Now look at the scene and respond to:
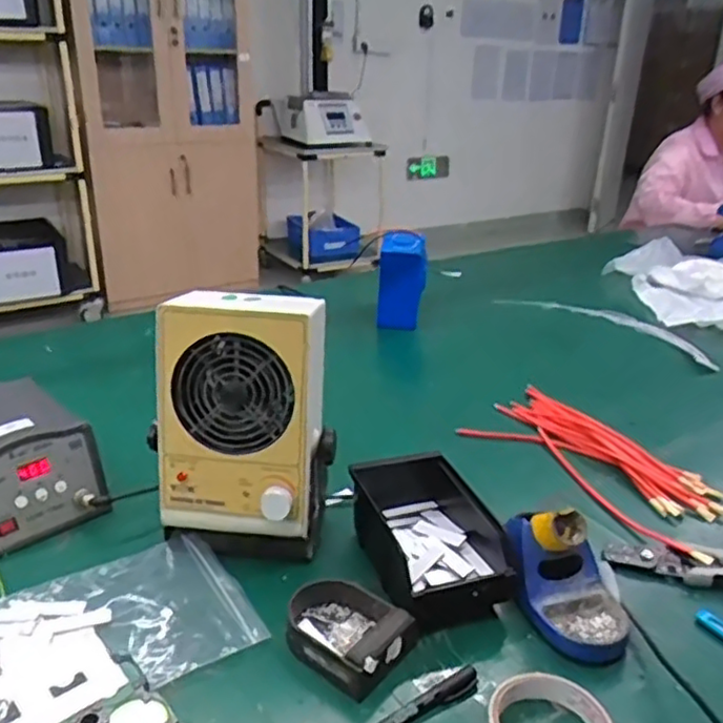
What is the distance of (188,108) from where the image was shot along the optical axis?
2.641m

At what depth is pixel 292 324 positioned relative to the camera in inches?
23.47

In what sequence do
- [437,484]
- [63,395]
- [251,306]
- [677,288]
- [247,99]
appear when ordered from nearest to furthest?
[251,306] → [437,484] → [63,395] → [677,288] → [247,99]

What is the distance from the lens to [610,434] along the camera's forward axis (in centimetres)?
88.1

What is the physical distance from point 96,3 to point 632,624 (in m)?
2.688

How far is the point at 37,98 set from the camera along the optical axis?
2.452 metres

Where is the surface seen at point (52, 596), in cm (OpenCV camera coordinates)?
(-27.6, 21.0, 62.1)

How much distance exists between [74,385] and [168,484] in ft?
1.781

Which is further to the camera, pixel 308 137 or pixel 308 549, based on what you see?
pixel 308 137

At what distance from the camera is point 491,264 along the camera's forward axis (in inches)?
57.77

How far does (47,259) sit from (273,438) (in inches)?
86.33

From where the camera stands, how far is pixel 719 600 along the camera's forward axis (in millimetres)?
644

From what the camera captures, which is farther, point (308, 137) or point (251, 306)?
point (308, 137)

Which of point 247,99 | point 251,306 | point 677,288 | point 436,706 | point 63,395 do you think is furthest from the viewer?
point 247,99

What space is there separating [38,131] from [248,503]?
2.167 m

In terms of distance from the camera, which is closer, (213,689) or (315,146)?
(213,689)

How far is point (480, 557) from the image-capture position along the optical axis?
0.649 metres

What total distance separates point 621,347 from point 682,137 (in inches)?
38.37

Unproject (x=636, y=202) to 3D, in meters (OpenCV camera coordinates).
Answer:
(0.783, -0.454, 1.982)

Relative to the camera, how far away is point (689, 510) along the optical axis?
764 millimetres

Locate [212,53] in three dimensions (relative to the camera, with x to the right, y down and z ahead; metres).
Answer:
(-0.557, -1.155, 2.605)

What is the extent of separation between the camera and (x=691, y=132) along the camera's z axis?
6.079ft

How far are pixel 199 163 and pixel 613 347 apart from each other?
2.023 m
